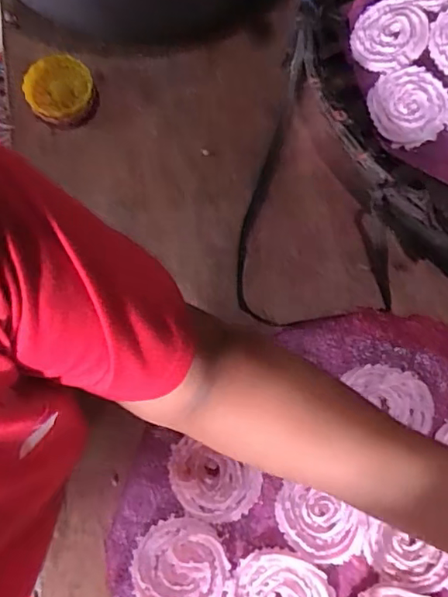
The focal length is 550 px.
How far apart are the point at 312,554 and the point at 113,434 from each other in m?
0.187

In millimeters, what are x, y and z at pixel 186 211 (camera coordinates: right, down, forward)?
(-35, -82, 513)

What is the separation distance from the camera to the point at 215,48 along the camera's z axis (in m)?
0.546

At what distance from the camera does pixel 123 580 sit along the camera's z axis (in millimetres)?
426

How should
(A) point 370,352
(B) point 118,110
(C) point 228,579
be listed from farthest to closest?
(B) point 118,110 → (A) point 370,352 → (C) point 228,579

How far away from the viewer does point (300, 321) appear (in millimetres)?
483

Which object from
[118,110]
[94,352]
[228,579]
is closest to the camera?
[94,352]

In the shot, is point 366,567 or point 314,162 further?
point 314,162

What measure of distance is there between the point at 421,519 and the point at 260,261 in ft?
0.826

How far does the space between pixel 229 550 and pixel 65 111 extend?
1.336 ft

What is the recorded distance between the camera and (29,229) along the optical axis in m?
0.229

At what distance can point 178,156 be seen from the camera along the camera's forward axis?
0.523 metres

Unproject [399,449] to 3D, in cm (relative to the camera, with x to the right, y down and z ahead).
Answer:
(10.9, 9.3, 34.0)

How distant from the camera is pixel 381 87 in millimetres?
496

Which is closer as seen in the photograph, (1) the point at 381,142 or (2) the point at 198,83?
(1) the point at 381,142

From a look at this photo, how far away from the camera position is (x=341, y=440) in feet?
1.143

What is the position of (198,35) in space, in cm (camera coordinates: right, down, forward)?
(-2.6, -27.2, 56.0)

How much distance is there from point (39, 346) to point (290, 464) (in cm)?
18.5

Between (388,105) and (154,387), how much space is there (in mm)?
332

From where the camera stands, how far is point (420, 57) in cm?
49.6

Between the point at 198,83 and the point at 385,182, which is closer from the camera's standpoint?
the point at 385,182

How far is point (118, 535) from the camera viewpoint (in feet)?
1.443

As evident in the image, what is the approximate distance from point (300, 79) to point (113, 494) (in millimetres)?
385
